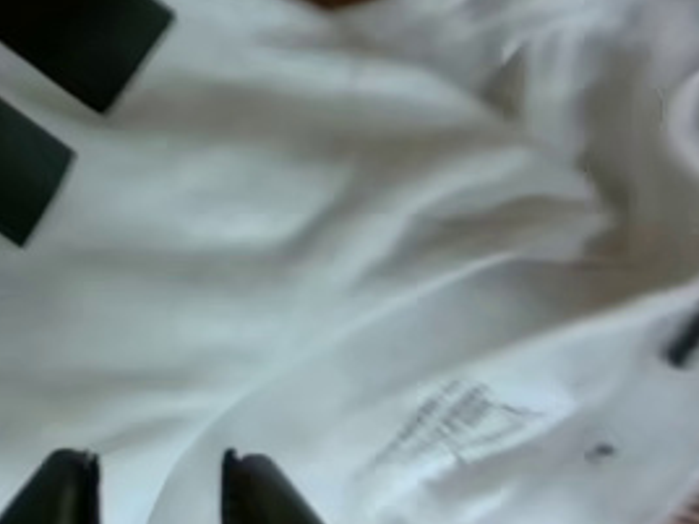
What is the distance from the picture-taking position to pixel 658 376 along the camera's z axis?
16.8cm

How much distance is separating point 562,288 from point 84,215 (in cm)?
7.9

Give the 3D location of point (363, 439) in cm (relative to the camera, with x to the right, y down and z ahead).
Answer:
(0.1, 2.9, 14.9)

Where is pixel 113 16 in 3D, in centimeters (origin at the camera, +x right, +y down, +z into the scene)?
(-3.9, -4.1, 13.5)

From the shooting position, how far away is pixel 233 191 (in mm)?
137

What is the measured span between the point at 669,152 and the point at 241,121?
0.255 ft

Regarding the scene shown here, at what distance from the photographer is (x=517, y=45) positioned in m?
0.174

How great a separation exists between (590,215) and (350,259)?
46mm

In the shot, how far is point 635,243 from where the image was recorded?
0.528 ft

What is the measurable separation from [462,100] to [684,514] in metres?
0.112

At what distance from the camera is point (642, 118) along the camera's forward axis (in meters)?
0.171

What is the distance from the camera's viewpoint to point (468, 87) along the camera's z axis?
7.00 inches

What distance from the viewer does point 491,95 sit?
17.8 cm

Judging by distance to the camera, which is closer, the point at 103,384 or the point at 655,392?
the point at 103,384

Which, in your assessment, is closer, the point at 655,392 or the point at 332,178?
the point at 332,178

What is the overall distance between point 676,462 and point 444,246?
0.063 meters

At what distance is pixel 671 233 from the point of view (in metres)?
0.160

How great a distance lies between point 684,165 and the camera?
0.162 m

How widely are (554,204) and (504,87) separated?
0.116 feet

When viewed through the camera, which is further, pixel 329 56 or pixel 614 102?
pixel 614 102

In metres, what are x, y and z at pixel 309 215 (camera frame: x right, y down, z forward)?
(-0.007, -0.008, 0.139)
